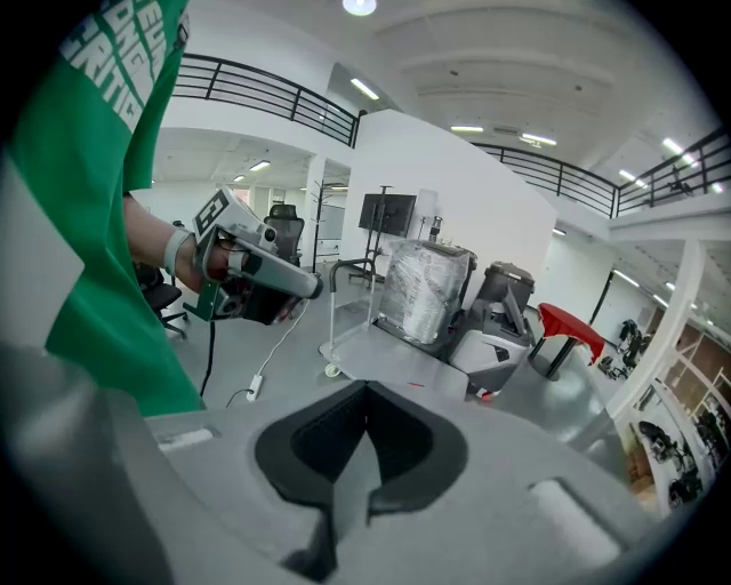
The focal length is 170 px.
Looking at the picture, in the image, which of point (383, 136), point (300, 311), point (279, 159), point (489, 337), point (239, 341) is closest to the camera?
point (489, 337)

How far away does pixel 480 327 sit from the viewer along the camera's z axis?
113.2 centimetres

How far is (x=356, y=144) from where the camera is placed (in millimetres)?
3200

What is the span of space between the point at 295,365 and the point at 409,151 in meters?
3.695

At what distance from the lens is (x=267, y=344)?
56.37 inches

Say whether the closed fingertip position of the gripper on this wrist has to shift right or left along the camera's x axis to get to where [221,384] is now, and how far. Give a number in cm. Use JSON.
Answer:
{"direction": "left", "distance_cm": 103.3}

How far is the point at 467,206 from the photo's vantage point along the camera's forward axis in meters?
2.248

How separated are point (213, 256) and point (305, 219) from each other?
3677mm

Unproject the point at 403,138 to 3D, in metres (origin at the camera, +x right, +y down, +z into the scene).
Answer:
(0.721, -2.950, 2.524)

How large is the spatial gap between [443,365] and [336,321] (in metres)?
0.955

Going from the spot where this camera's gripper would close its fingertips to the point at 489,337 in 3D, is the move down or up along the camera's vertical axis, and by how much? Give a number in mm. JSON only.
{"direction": "down", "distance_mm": 250}

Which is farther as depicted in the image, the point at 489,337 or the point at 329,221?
the point at 329,221

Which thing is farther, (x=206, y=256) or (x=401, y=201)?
(x=401, y=201)

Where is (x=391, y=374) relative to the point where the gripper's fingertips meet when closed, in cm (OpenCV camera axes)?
(19.2, 50.3, 105.6)

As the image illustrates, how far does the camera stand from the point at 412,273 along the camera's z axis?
4.634 ft

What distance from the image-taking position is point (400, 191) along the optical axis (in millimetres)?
2870

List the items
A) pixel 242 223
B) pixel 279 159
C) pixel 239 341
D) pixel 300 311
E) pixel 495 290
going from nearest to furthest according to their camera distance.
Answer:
pixel 242 223 < pixel 239 341 < pixel 495 290 < pixel 300 311 < pixel 279 159

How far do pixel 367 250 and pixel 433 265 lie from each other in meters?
2.015

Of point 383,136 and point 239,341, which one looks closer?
point 239,341

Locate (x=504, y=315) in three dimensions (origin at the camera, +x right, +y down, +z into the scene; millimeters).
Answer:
(1156, 163, 1203)

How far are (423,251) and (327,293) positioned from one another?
173.3 centimetres

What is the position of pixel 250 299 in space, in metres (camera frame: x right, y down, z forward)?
(-0.149, 0.005, 0.201)

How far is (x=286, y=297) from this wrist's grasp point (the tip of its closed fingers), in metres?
0.132

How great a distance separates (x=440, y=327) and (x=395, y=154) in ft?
10.620

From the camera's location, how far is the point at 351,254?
4.011 meters

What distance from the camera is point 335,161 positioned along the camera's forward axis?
3.126m

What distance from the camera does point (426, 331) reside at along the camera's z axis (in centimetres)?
144.1
